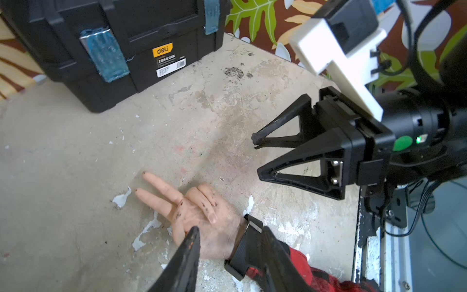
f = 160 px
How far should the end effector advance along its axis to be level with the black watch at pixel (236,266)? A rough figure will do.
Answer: Approx. 5 centimetres.
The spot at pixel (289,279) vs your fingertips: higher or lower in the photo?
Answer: Lower.
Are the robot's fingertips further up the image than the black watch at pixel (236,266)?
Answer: Yes.
